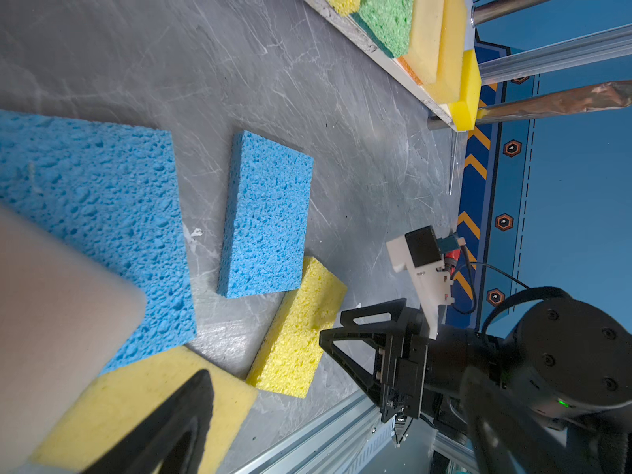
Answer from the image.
tool-frame planar TCP move to the blue sponge @ (269, 172) = left 5.4 cm and up 3.0 cm
in-plane offset from the gripper axis to the green sponge @ (383, 17) = right 3.9 cm and up 13.5 cm
fingertips to the blue sponge @ (269, 172) along approach axis = 16.0 cm
the yellow sponge @ (283, 371) lateral side relative to the gripper = left
